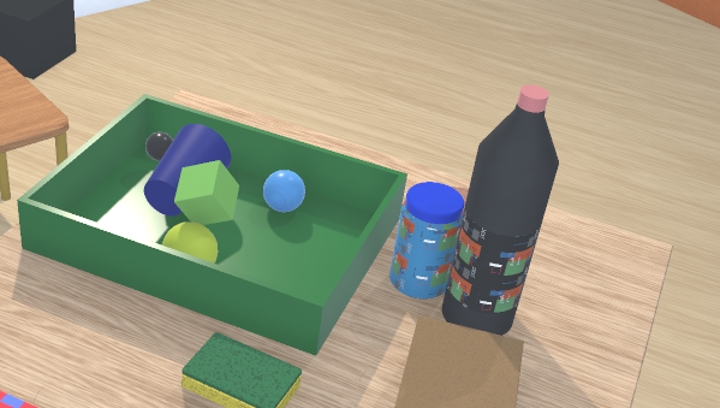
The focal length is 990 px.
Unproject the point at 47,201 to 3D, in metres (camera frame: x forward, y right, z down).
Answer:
(1.228, -0.392, -0.003)

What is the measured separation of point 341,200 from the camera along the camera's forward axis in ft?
4.514

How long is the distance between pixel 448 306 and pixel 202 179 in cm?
33.2

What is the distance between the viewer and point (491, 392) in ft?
3.434

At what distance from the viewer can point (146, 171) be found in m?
1.382

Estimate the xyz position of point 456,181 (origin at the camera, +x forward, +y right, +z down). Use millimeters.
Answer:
(1463, 140, -33)

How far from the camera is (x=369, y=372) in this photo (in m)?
1.122

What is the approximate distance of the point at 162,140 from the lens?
1343 mm

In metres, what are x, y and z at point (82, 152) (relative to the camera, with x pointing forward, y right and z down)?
(1.275, -0.361, -0.067)

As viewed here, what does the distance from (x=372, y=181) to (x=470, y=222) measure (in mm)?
250

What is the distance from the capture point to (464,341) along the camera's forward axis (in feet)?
3.630

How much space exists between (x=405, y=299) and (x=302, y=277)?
13.1 cm

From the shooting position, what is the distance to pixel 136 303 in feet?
3.822

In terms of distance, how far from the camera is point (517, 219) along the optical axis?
3.577 ft

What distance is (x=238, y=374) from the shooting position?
3.464ft

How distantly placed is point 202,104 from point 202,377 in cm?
61.7
